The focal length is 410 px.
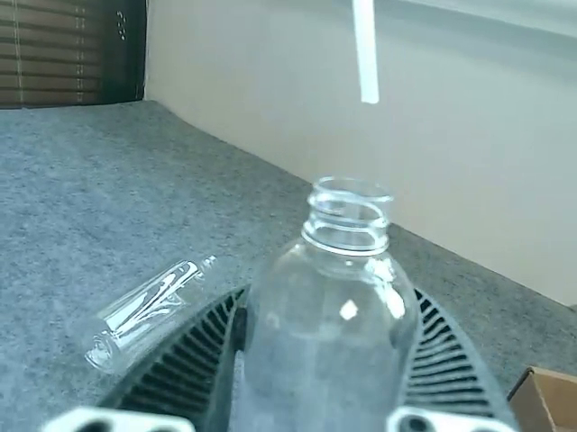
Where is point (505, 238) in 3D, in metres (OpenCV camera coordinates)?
(0.221, 0.024, 0.437)

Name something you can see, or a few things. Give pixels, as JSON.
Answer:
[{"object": "bottle", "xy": [329, 298]}]

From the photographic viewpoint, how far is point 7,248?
32.5cm

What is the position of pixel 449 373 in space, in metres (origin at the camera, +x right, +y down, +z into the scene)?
(0.033, 0.034, 0.089)

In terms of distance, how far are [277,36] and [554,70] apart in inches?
12.89

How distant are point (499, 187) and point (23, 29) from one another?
669 millimetres

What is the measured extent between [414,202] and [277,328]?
0.410 meters

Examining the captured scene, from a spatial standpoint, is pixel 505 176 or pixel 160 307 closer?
pixel 160 307

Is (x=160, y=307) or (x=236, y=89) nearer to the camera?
(x=160, y=307)

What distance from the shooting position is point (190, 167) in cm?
52.7

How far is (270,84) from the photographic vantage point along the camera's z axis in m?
0.564

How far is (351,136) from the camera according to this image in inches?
20.14

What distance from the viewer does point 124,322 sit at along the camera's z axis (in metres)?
0.284

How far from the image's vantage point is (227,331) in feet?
0.337

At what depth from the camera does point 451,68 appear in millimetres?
424

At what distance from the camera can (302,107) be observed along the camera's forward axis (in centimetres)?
54.3

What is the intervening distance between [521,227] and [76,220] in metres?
0.439

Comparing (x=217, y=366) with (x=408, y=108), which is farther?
(x=408, y=108)
